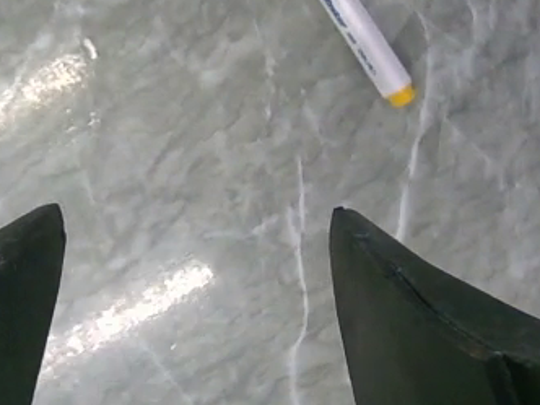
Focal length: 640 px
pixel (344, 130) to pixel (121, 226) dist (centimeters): 10.6
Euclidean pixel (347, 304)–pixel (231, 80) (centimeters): 15.4
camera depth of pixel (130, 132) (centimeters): 27.0
